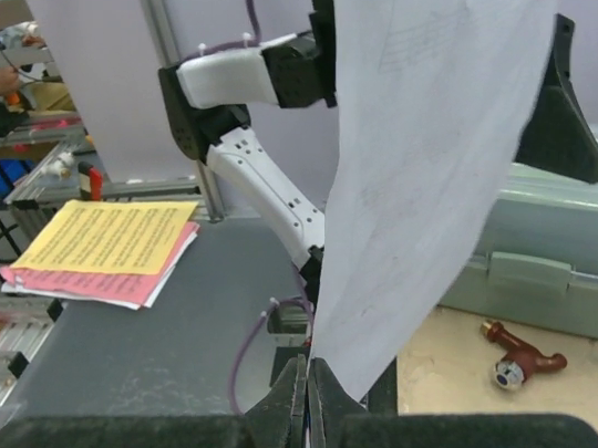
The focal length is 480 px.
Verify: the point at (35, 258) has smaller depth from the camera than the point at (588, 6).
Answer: nope
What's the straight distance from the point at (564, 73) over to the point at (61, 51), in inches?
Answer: Somewhere around 35.3 inches.
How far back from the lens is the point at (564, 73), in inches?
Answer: The camera is 12.3 inches from the point at (564, 73).
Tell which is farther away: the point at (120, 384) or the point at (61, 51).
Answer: the point at (61, 51)
